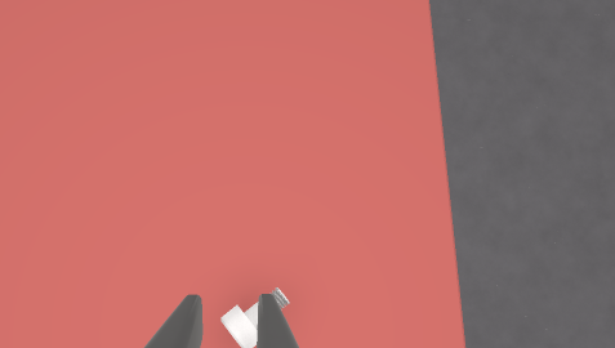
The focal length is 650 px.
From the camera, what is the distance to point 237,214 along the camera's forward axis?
1.604 feet

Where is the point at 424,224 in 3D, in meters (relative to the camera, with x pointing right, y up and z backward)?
(0.088, -0.039, -0.500)

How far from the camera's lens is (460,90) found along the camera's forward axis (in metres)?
1.48

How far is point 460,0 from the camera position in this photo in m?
1.53

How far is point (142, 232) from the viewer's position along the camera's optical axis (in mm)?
479

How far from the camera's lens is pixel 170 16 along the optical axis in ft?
1.71

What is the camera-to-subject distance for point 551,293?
1389 mm

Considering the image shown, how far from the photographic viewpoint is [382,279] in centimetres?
48.8

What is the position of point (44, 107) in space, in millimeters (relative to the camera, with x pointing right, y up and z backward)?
(-205, 52, -494)

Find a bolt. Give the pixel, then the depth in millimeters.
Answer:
(248, 321), 442 millimeters

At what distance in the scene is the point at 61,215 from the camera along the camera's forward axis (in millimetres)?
476
